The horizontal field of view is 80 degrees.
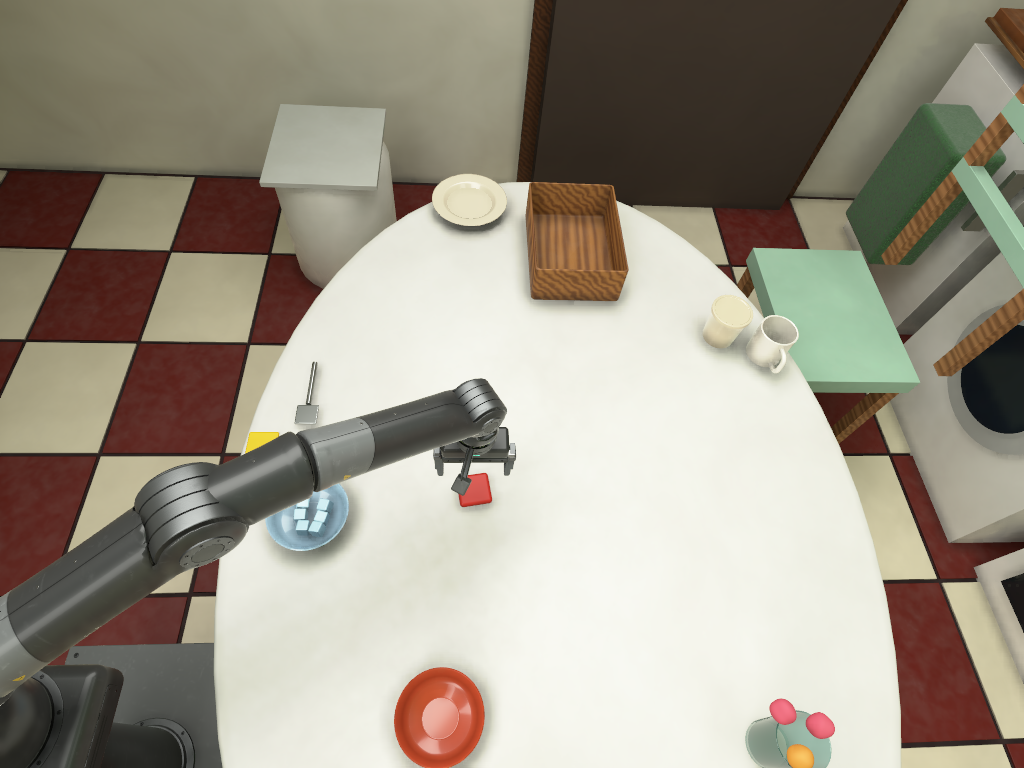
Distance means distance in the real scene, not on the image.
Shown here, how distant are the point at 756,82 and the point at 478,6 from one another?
1051mm

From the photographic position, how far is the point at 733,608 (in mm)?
1144

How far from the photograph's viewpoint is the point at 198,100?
7.772 feet

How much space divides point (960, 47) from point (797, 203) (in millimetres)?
778

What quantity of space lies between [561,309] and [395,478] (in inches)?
22.71

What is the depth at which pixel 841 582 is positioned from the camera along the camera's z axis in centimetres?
118.6

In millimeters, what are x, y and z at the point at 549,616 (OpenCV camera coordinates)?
(68, 423, 1112)

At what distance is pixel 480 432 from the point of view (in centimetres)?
90.4

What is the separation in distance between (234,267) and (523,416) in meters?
1.627

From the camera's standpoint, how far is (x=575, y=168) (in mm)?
2571

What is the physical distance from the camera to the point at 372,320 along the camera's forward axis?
143.2 cm

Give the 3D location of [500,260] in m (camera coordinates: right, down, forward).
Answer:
(-0.029, -0.315, 1.562)

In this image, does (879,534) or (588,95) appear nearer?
(879,534)

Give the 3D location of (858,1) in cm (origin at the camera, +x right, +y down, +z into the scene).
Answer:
(115.3, -127.2, 203.6)

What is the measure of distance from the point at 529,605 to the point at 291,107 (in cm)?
185.4

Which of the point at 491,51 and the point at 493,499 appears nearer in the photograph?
the point at 493,499

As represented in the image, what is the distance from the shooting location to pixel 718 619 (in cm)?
113.2

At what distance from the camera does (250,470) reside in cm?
71.3

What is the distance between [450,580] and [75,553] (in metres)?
0.609

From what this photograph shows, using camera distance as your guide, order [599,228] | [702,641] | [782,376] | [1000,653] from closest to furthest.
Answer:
[702,641] < [782,376] < [599,228] < [1000,653]

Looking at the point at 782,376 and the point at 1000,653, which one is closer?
the point at 782,376

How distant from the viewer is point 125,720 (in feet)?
4.349

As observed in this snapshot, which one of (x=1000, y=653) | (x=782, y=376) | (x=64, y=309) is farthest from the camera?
(x=64, y=309)
